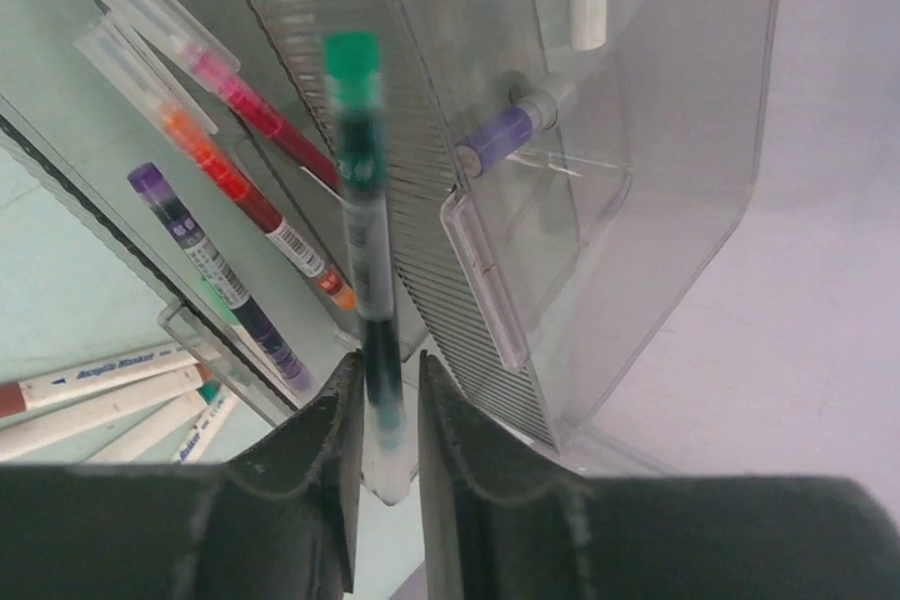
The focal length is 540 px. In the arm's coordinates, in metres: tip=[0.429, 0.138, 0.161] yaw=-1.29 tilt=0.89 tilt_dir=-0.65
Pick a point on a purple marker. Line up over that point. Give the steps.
Purple marker: pixel (151, 186)
Going straight down, the gripper lands at: (252, 289)
Gap right in the image ≈ -0.028 m
Gap up in the image ≈ 0.041 m
Image right, in the arm's axes = (cos(yaw), sin(yaw)) = (cos(-1.29), sin(-1.29)) = (0.277, -0.961)
Image up, in the arm's axes = (-sin(yaw), cos(yaw)) = (0.961, 0.277)
Move = gap right × image right + gap up × image up = -0.028 × (0.277, -0.961) + 0.041 × (0.961, 0.277) = (0.032, 0.038) m
New position = tip + move = (0.429, 0.138) + (0.032, 0.038) = (0.461, 0.176) m
Distance to move = √(0.032² + 0.038²) = 0.050 m
Lined up to begin with (within 0.02 m)? 0.050 ≥ 0.02, so no
